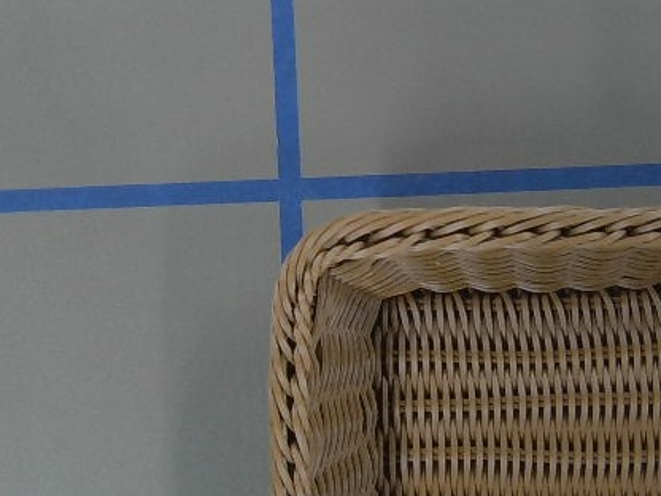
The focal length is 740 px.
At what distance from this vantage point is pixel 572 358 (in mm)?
312

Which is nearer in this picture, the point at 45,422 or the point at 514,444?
the point at 514,444

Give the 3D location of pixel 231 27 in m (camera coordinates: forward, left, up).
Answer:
(0.331, 0.044, 0.099)

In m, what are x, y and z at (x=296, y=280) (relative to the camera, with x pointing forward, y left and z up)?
(0.268, 0.012, -0.012)

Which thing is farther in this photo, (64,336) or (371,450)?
(64,336)

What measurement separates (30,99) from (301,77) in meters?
0.121

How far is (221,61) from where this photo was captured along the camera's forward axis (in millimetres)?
332

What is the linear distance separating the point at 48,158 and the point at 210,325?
0.104m

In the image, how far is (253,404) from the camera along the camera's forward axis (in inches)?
13.29

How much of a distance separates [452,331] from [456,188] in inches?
2.51

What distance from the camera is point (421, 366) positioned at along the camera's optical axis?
1.048 ft

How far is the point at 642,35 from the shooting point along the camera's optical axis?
318 mm

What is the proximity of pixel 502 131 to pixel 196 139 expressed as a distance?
0.451 ft

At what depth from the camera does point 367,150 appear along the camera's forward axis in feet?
1.080

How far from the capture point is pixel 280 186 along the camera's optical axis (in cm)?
33.3

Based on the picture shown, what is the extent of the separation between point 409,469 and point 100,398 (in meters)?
0.140

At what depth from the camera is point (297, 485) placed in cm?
27.0

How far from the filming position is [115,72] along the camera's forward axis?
0.335 m

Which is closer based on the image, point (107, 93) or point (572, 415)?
point (572, 415)

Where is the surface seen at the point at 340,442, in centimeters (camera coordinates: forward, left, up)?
(29.6, -0.4, -7.7)

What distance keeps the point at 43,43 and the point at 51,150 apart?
0.156ft
